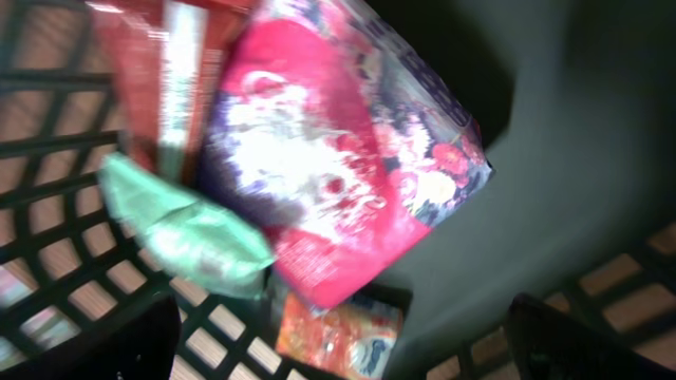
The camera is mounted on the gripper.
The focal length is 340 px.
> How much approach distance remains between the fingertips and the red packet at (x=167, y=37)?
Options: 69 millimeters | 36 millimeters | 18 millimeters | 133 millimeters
69 millimeters
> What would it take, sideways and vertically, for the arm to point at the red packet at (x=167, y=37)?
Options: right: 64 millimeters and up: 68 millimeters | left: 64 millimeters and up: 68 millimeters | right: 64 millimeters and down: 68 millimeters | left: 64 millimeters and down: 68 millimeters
left: 64 millimeters and up: 68 millimeters
